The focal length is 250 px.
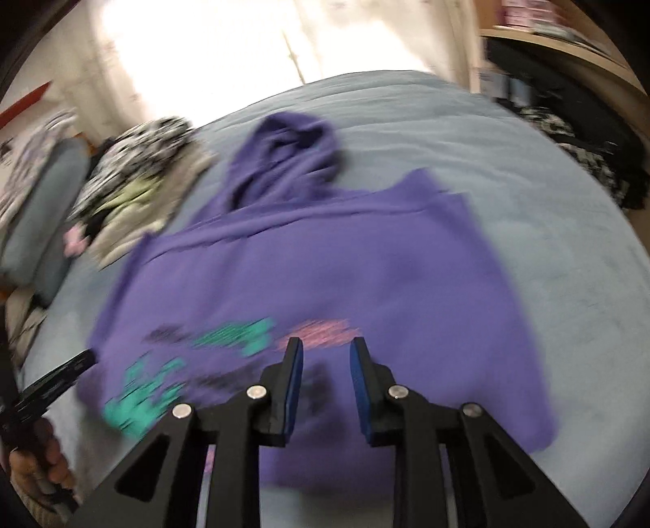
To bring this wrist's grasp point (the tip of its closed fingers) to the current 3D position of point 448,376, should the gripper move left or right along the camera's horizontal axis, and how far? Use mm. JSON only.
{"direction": "right", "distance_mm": 77}

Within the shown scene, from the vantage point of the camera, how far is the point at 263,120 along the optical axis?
38.3 centimetres

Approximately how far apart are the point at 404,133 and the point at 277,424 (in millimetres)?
460

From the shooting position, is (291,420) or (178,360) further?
(178,360)

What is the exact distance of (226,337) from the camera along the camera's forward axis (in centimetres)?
17.6

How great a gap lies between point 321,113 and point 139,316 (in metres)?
0.592

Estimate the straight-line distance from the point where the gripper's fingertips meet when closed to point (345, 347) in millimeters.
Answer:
31

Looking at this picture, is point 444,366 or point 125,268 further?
point 125,268

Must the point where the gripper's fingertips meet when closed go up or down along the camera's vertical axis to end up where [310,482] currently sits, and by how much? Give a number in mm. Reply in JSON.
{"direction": "down", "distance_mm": 86}

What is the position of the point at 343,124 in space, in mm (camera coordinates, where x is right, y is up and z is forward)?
(37, 326, 451)

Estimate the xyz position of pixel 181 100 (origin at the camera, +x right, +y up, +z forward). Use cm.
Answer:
(-77.5, 96.2, 90.6)

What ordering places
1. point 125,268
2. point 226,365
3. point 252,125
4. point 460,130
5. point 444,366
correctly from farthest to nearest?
1. point 252,125
2. point 460,130
3. point 125,268
4. point 226,365
5. point 444,366

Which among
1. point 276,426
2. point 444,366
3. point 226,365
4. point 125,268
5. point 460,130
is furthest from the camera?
point 460,130

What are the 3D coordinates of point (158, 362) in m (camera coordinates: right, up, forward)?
(-0.152, -0.075, 0.180)

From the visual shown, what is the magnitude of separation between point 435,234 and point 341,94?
0.687 m

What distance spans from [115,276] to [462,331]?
56.5 cm

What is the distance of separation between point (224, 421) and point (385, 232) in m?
0.194

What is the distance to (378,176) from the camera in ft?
1.016

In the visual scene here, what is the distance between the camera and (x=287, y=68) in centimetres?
87.3

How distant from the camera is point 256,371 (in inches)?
6.17

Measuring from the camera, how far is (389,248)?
0.670ft

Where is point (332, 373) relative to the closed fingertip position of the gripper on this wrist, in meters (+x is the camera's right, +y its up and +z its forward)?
(0.003, -0.023, 0.022)

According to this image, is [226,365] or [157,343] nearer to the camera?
[226,365]

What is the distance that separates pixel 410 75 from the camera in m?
0.670

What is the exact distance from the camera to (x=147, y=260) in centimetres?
30.3

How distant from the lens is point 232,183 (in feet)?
1.147
